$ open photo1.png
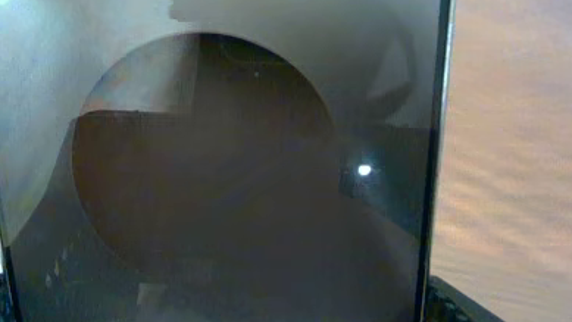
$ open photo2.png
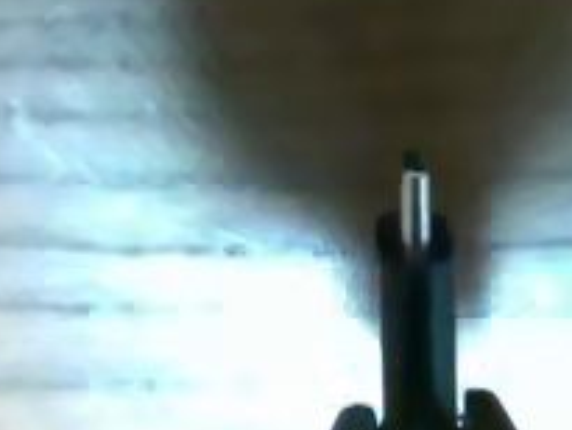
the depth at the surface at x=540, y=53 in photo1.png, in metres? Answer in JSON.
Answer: {"value_m": 0.396}
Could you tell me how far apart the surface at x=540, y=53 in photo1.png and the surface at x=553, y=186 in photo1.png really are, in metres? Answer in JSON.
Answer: {"value_m": 0.103}
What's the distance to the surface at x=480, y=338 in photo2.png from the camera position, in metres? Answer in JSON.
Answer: {"value_m": 0.103}
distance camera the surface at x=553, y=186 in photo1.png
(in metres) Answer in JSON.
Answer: {"value_m": 0.396}
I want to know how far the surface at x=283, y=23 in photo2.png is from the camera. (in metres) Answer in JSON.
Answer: {"value_m": 0.085}
